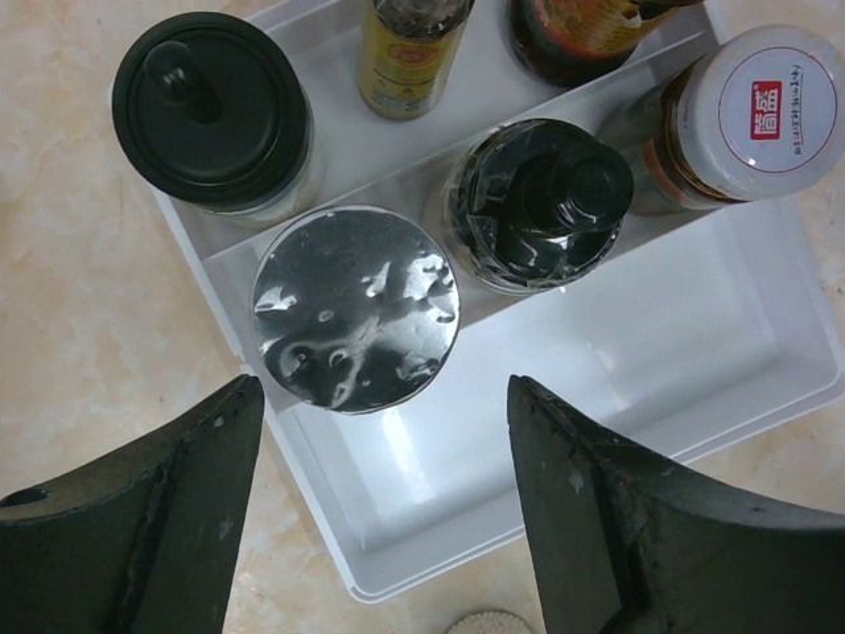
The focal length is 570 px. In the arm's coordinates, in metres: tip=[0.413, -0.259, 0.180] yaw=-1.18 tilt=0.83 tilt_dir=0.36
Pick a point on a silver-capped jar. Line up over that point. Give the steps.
Silver-capped jar: pixel (355, 307)
Where the gripper would land: (382, 389)
Offset right in the image ≈ -0.007 m
Offset up in the image ≈ 0.022 m
Image right, in the arm's axes = (cos(yaw), sin(yaw)) = (cos(-1.18), sin(-1.18)) = (0.381, -0.925)
Image up, in the arm's axes = (-sin(yaw), cos(yaw)) = (0.925, 0.381)
Move = offset right × image right + offset up × image up = -0.007 × (0.381, -0.925) + 0.022 × (0.925, 0.381) = (0.018, 0.015) m
Goal = tip + move = (0.413, -0.259) + (0.018, 0.015) = (0.431, -0.244) m
Length of the move = √(0.018² + 0.015²) = 0.023 m
Lined up before moving (within 0.02 m)? 0.023 ≥ 0.02, so no
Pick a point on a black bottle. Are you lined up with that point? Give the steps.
Black bottle: pixel (547, 198)
Where the gripper would land: (382, 389)
Offset right in the image ≈ 0.049 m
Offset up in the image ≈ 0.053 m
Image right, in the arm's axes = (cos(yaw), sin(yaw)) = (cos(-1.18), sin(-1.18)) = (0.381, -0.925)
Image up, in the arm's axes = (-sin(yaw), cos(yaw)) = (0.925, 0.381)
Move = offset right × image right + offset up × image up = 0.049 × (0.381, -0.925) + 0.053 × (0.925, 0.381) = (0.068, -0.025) m
Goal = tip + move = (0.413, -0.259) + (0.068, -0.025) = (0.481, -0.284) m
Length of the move = √(0.068² + (-0.025)²) = 0.072 m
Lined up (within 0.02 m)? 0.072 ≥ 0.02, so no
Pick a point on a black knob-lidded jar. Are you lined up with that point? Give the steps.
Black knob-lidded jar: pixel (210, 108)
Where the gripper would land: (382, 389)
Offset right in the image ≈ -0.051 m
Offset up in the image ≈ 0.081 m
Image right, in the arm's axes = (cos(yaw), sin(yaw)) = (cos(-1.18), sin(-1.18)) = (0.381, -0.925)
Image up, in the arm's axes = (-sin(yaw), cos(yaw)) = (0.925, 0.381)
Move = offset right × image right + offset up × image up = -0.051 × (0.381, -0.925) + 0.081 × (0.925, 0.381) = (0.055, 0.078) m
Goal = tip + move = (0.413, -0.259) + (0.055, 0.078) = (0.468, -0.181) m
Length of the move = √(0.055² + 0.078²) = 0.095 m
Lined up (within 0.02 m)? 0.095 ≥ 0.02, so no
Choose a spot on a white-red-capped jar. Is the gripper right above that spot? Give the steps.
White-red-capped jar: pixel (771, 112)
Where the gripper would land: (382, 389)
Offset right in the image ≈ 0.144 m
Offset up in the image ≈ 0.092 m
Image right, in the arm's axes = (cos(yaw), sin(yaw)) = (cos(-1.18), sin(-1.18)) = (0.381, -0.925)
Image up, in the arm's axes = (-sin(yaw), cos(yaw)) = (0.925, 0.381)
Move = offset right × image right + offset up × image up = 0.144 × (0.381, -0.925) + 0.092 × (0.925, 0.381) = (0.140, -0.098) m
Goal = tip + move = (0.413, -0.259) + (0.140, -0.098) = (0.553, -0.357) m
Length of the move = √(0.140² + (-0.098)²) = 0.171 m
Lined up (within 0.02 m)? 0.171 ≥ 0.02, so no
